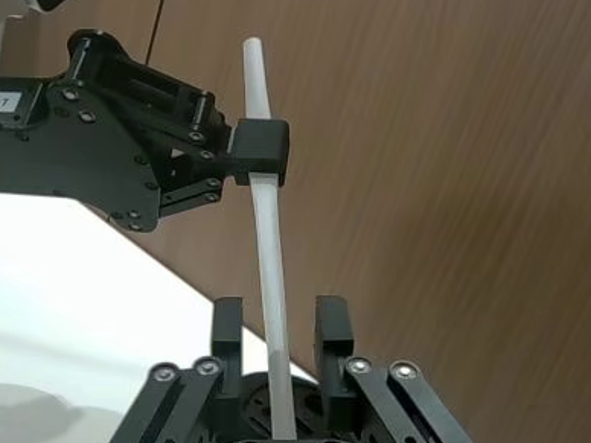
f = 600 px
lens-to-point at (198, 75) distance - 26.1 inches
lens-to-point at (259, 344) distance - 22.9 inches
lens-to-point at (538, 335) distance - 17.1 inches
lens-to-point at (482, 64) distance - 18.1 inches
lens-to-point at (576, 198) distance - 16.5 inches
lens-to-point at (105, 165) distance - 9.2 inches
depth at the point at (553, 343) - 16.8 inches
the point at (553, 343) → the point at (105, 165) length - 13.2 inches
